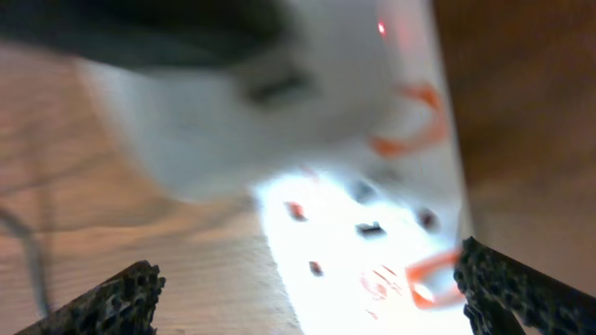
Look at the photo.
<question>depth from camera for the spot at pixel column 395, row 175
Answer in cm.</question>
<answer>Roughly 9.0 cm.</answer>
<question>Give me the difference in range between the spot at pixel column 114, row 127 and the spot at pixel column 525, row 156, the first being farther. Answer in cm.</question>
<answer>Roughly 4.0 cm.</answer>
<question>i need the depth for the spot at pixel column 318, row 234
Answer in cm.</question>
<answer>Roughly 10.2 cm.</answer>
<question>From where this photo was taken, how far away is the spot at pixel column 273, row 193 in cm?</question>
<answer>Roughly 10.2 cm.</answer>
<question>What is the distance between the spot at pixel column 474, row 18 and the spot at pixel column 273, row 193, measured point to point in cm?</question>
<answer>Roughly 8.5 cm.</answer>
